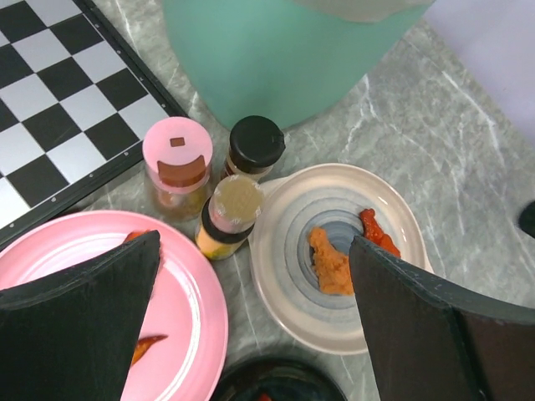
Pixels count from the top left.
Is the target, the chessboard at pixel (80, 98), left or right of where the fingers are?
I'd say left.

How far are the gripper fingertips from the black round lid at pixel (257, 139)?
That's about 0.109 m.

Under 0.38 m from my fingertips to the pink plate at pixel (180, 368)? Return a boolean.
True

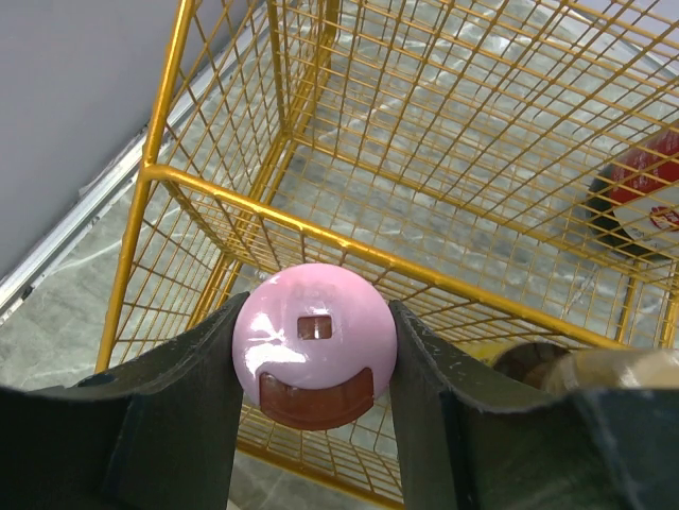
How far are the gripper fingertips from the pink-lidded jar at pixel (314, 334)?
That's about 0.033 m.

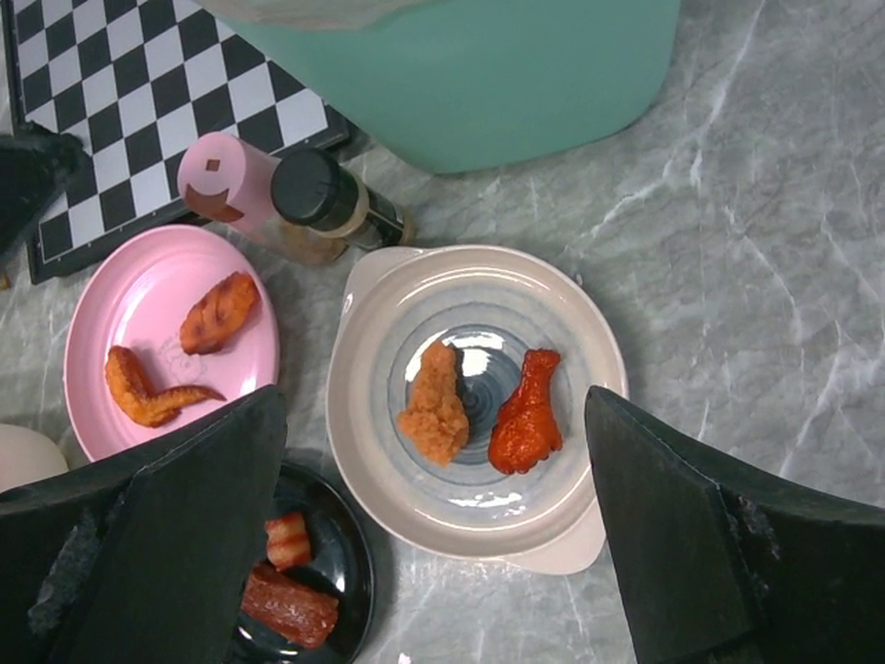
How far are the gripper fingertips from the food plate at pixel (495, 303)?
That's about 0.192 m.

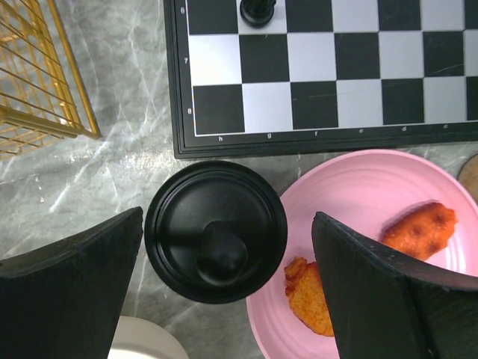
How far are the gripper fingertips from the chessboard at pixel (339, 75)?
That's about 0.144 m.

